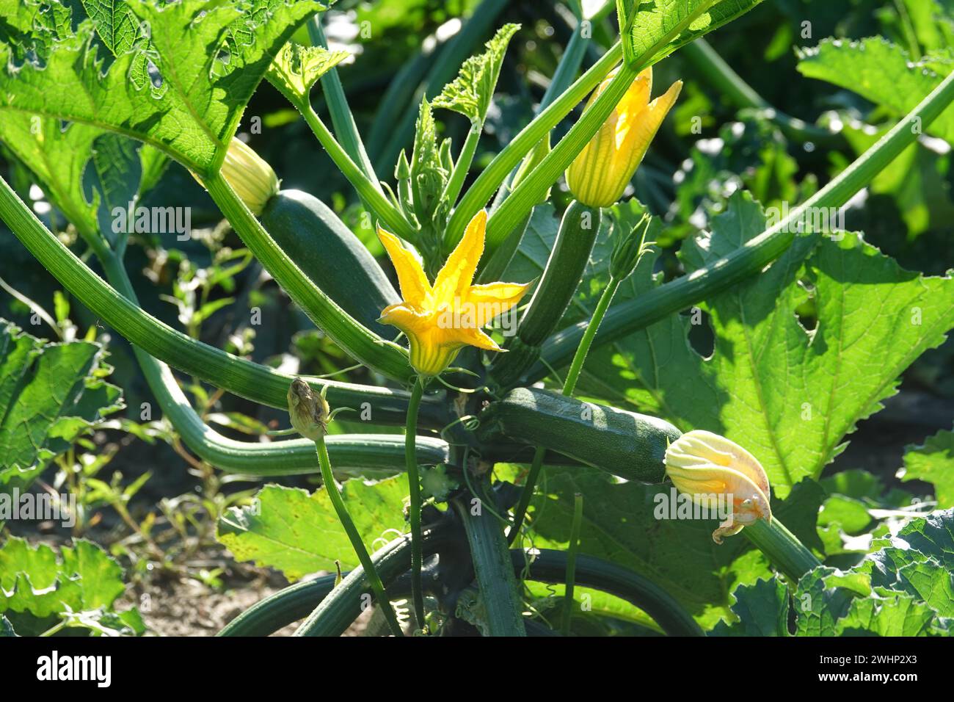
Prompt: width check, the green zucchini fruit at (583,432) vs 0.1 m: is it wider
Response: Nope.

Prompt: Compute the real length of the ridged stem at (568,393).
Response: 0.21 m.

Prompt: The large lobed leaf at (310,526) to the ridged stem at (568,393), how far?
Response: 0.30 m.

Prompt: Compare the depth of the large lobed leaf at (310,526) and the open star-shaped yellow flower at (447,302). Which is farther?
Response: The large lobed leaf.

Prompt: Report the longest visible dimension of the open star-shaped yellow flower at (447,302).
Response: 0.12 m.

